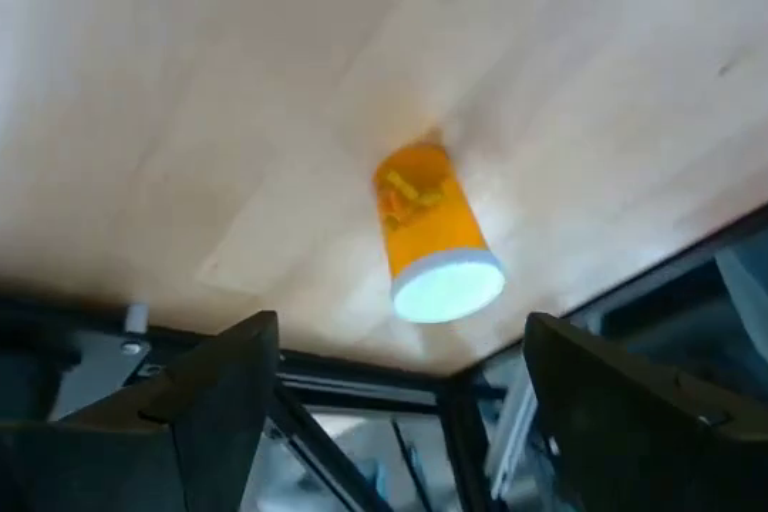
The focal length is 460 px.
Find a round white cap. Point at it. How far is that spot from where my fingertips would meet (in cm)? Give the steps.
Where the fingertips would meet: pixel (401, 340), depth ≈ 11.0 cm
Round white cap: pixel (450, 283), depth ≈ 17.7 cm
Ahead = object depth - fingertip depth = 17.7 - 11.0 = 6.7 cm
Right of the fingertips ≈ 2.5 cm
Down from the fingertips ≈ -1.0 cm
Distance = √(ahead² + right² + down²) = √(6.7² + 2.5² + (-1.0)²) = 7.2 cm
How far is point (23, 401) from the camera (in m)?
0.22
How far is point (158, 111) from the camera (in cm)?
17.1
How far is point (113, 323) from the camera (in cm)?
26.0
